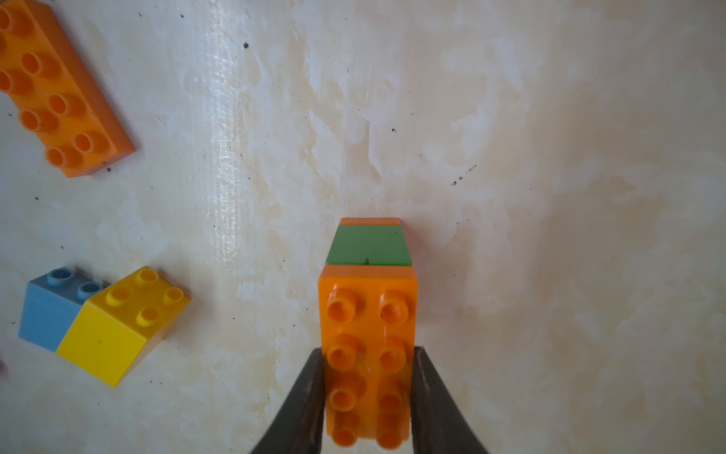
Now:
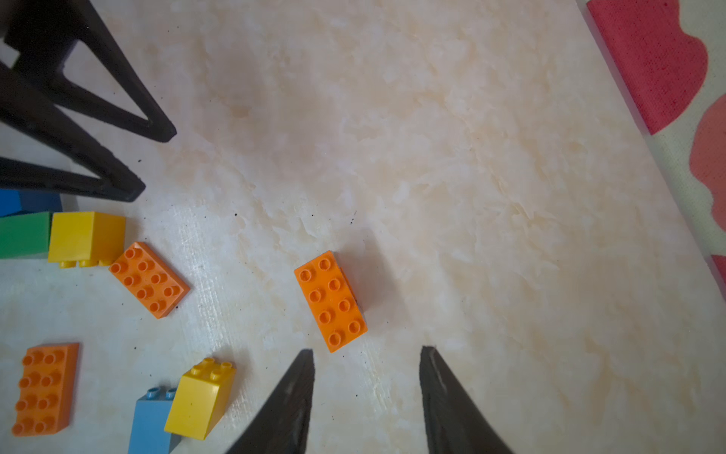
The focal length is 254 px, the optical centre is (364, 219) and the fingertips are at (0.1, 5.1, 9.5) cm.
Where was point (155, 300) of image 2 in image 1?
[58, 146]
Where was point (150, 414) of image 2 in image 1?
[49, 308]
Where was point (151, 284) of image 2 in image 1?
[51, 110]
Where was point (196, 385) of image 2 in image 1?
[111, 323]
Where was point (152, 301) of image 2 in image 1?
[54, 145]
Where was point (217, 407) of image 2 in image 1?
[143, 352]
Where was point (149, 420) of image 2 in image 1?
[48, 314]
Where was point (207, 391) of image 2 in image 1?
[129, 337]
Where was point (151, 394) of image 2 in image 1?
[53, 280]
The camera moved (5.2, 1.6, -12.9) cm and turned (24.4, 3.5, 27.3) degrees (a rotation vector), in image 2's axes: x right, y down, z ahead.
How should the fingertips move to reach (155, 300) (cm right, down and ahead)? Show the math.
Same point in image 1: (58, 146)
Lens distortion: small
Without the rotation = (58, 146) rotated by (-24.4, -3.5, -27.3) degrees = (10, 432)
Parallax in x = 10 - 155 = -145 px
Pixels from centre = 10 - 364 = -354 px
Depth = (focal length * move right - pixels from centre * move ahead) / parallax = (254 * 5.2 - (-354) * (-12.9)) / (-145) = (1320.8 - 4566.6) / (-145) = -3245.8 / (-145) = 22.4 cm
Right of the camera: about -18.5 cm
Down from the camera: about 6.7 cm
Offset = (right, down, depth) - fingertips = (-18.5, 6.7, 22.4) - (0.1, 5.1, 9.5) = (-18.6, 1.6, 12.9) cm
Between the fingers? no
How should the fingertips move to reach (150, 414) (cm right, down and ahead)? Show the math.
Same point in image 1: (49, 308)
Lens distortion: small
Without the rotation = (49, 308) rotated by (-24.4, -3.5, -27.3) degrees = (-28, 753)
Parallax in y = 753 - 414 = 339 px
Pixels from centre = 753 - 219 = 534 px
Depth = (focal length * move down - pixels from centre * move ahead) / parallax = (254 * 1.6 - 534 * (-12.9)) / 339 = (406.4 - (-6888.6)) / 339 = 7295 / 339 = 21.5 cm
Right of the camera: about -18.2 cm
Down from the camera: about 15.5 cm
Offset = (right, down, depth) - fingertips = (-18.2, 15.5, 21.5) - (0.1, 5.1, 9.5) = (-18.3, 10.4, 12.0) cm
Between the fingers? no
